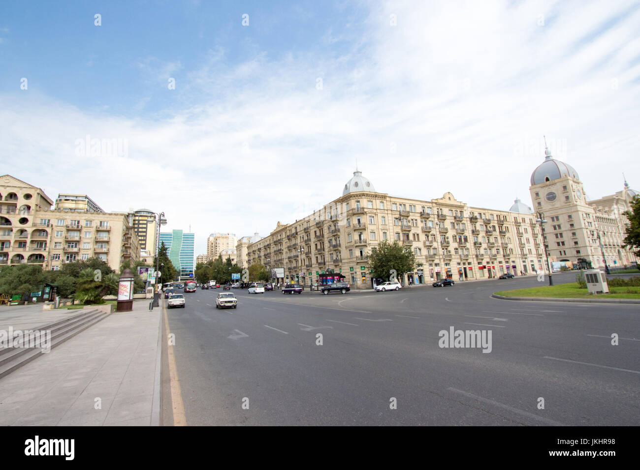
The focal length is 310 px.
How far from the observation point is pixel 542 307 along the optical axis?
15.7m

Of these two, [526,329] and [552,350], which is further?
[526,329]

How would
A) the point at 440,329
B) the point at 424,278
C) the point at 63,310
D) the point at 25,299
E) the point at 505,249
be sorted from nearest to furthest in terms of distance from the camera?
1. the point at 440,329
2. the point at 63,310
3. the point at 25,299
4. the point at 424,278
5. the point at 505,249

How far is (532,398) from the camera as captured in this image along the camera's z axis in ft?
14.7

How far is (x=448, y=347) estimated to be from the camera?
8016 millimetres

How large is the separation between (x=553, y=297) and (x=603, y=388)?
1745cm

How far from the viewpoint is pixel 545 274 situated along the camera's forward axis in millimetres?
71562

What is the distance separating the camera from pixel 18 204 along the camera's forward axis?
202 ft

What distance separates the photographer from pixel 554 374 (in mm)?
5461

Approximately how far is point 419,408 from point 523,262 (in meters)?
90.6

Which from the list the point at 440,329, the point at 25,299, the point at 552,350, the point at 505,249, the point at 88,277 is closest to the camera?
the point at 552,350

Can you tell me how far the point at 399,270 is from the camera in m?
49.5

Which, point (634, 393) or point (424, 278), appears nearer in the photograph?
point (634, 393)

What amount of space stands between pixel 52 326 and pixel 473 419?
49.4ft

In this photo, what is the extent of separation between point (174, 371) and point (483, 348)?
7530 mm

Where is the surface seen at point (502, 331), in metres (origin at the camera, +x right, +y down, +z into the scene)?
(5.80, 3.07, 9.68)

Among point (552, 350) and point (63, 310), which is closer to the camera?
point (552, 350)

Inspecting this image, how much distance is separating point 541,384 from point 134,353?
969cm

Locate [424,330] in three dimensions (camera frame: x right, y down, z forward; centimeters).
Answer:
(363, 334, 1066)

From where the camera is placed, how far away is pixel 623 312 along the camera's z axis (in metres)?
12.2

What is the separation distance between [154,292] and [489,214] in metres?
74.5

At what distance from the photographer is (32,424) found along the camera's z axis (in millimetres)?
4270

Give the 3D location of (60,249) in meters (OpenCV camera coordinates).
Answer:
(-54.52, 3.16, 64.25)
